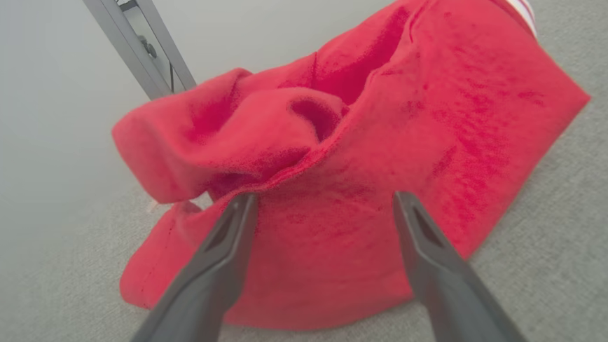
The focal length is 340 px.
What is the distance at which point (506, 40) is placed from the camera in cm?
13.0

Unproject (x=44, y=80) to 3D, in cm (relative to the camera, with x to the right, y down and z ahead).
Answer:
(-32.1, -11.1, 43.6)

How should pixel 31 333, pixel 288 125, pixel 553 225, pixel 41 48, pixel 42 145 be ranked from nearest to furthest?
1. pixel 288 125
2. pixel 553 225
3. pixel 31 333
4. pixel 41 48
5. pixel 42 145

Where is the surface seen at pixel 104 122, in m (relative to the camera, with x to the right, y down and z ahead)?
(-0.280, -0.068, 0.500)

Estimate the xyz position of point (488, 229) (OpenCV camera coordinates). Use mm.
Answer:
(73, 24, 135)

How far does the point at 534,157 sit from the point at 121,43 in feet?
1.62

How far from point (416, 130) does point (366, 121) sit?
0.03m

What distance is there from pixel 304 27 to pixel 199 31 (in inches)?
6.83

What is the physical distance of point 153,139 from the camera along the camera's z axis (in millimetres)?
109

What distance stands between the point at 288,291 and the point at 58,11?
455 millimetres

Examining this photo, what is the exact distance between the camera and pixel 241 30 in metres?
0.53

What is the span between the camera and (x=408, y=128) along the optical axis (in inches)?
4.92

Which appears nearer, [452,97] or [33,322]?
[452,97]

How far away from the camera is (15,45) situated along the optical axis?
402mm

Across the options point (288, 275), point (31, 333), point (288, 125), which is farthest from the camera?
point (31, 333)

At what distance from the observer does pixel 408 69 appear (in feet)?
0.41

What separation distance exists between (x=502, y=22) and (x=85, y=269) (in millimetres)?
269

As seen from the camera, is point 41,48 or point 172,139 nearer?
point 172,139

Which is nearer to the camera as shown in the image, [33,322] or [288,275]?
[288,275]

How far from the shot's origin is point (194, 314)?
68mm

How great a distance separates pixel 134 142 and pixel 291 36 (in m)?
0.52

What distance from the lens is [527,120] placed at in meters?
0.12

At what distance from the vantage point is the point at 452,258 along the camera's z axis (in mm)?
75
